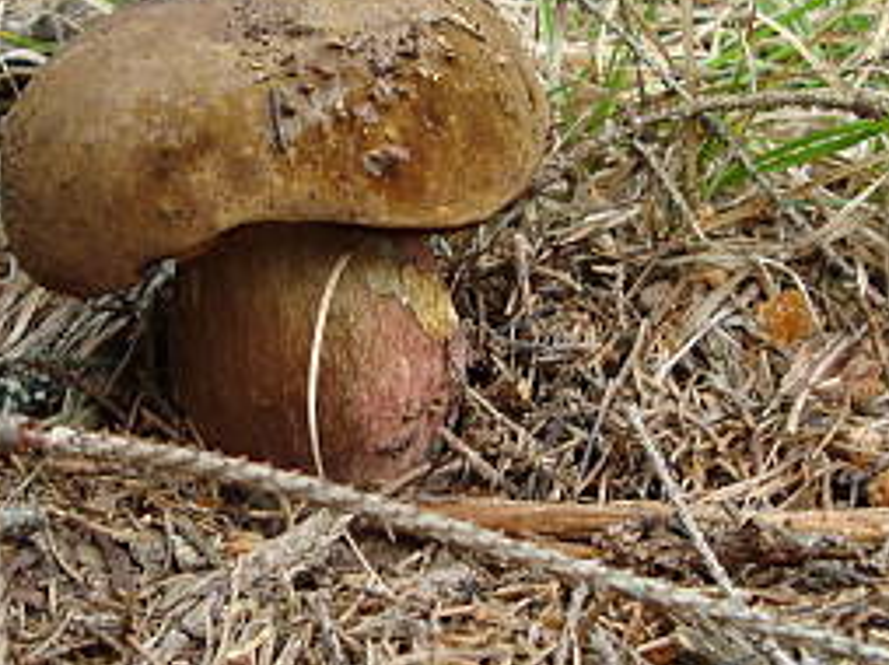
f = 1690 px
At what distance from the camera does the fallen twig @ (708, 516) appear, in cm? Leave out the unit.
36.7

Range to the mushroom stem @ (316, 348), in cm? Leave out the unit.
37.3

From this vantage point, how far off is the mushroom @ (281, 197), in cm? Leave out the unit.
34.4

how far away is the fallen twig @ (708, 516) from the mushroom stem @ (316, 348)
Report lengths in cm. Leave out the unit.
9.2

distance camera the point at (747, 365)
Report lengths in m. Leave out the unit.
0.417

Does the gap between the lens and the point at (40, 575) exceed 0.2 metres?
Yes

